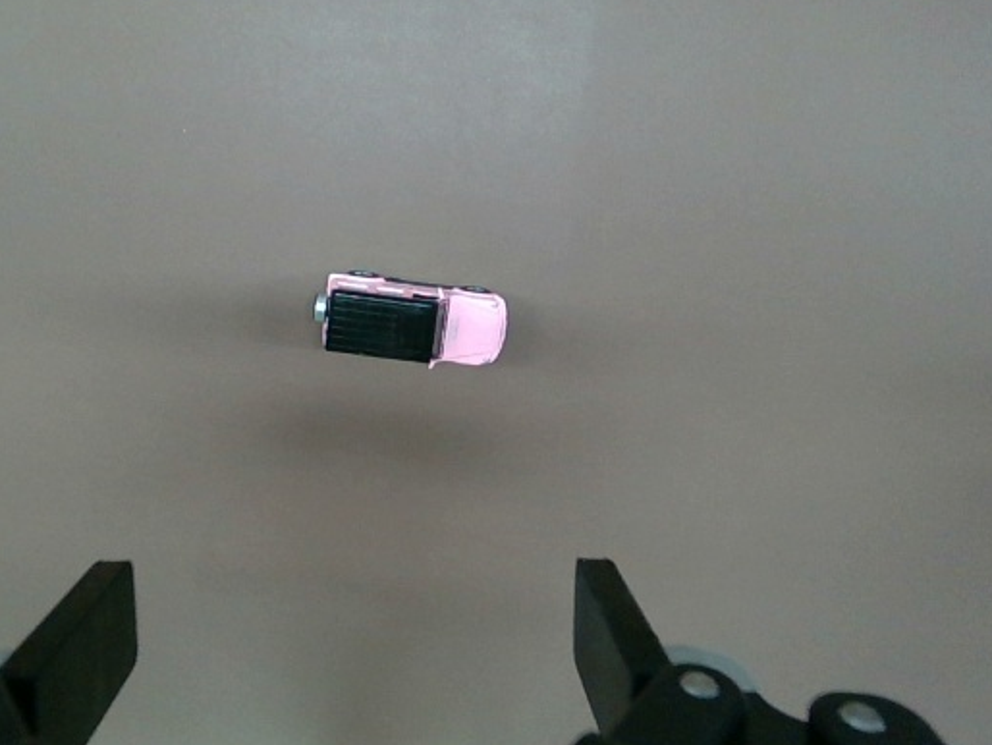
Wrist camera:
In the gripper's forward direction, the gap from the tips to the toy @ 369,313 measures 32 centimetres.
